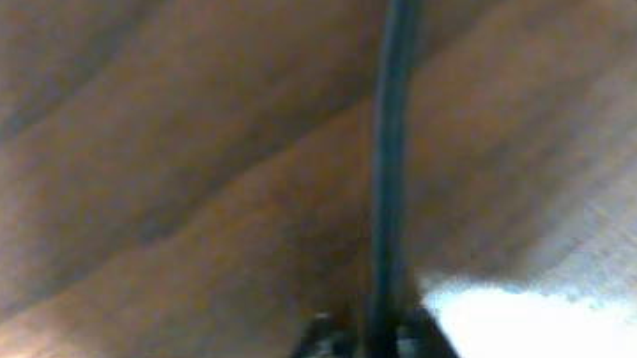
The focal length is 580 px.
* **the spot at pixel [602, 163] camera range:** 8.8 cm.
* **measured depth of the spot at pixel [64, 160]:** 9.3 cm.
* **the spot at pixel [430, 264] camera range:** 9.4 cm.
* **distance from the spot at pixel [602, 163] to the spot at pixel [167, 341]:** 7.8 cm.
* **the spot at pixel [167, 341] depth from viewpoint:** 10.1 cm.
